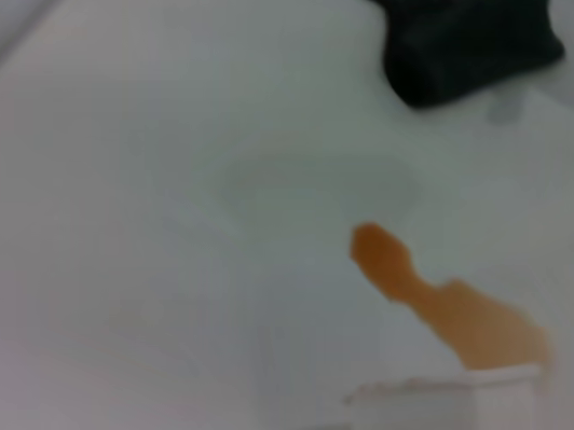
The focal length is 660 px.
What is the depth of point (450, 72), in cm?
38.5
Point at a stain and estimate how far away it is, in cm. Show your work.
Pixel: (490, 333)
Endpoints: (351, 254), (531, 362)
Size in the image = √((531 - 351)² + (362 - 254)²) = 210 px
Actual size ≈ 9.4 cm
Depth = focal length × actual size / size in the image = 660 × 9.4 / 210 = 29.5 cm
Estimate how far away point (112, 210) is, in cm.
33.7
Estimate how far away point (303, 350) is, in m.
0.292
